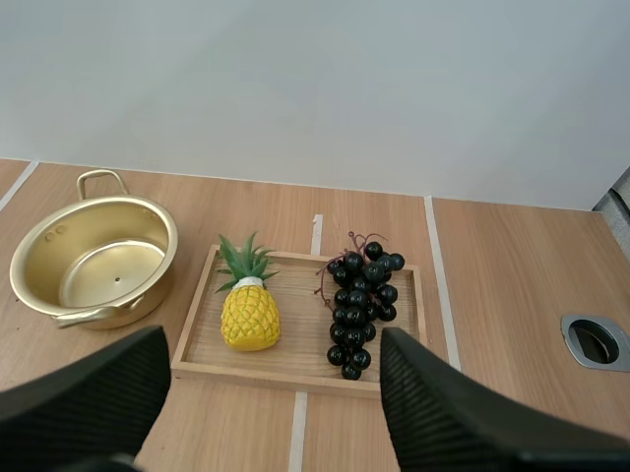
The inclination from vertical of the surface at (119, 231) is 5°.
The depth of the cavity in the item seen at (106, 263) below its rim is 69mm.
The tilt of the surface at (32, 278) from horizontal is 82°.
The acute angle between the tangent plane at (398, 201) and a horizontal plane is 0°.
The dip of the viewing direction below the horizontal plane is 50°.
